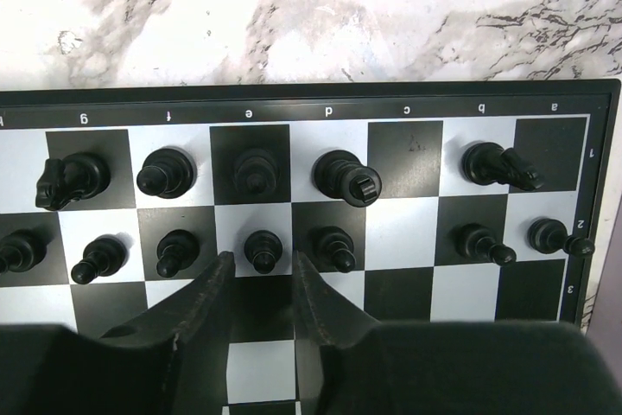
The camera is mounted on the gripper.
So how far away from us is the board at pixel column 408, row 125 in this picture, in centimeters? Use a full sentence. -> The board at pixel column 408, row 125 lies at roughly 15.2 centimetres from the camera.
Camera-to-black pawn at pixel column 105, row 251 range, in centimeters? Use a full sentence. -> The z-distance from the camera to the black pawn at pixel column 105, row 251 is 15.0 centimetres.
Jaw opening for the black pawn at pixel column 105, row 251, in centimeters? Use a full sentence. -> The black pawn at pixel column 105, row 251 has a width of 1.5 centimetres.
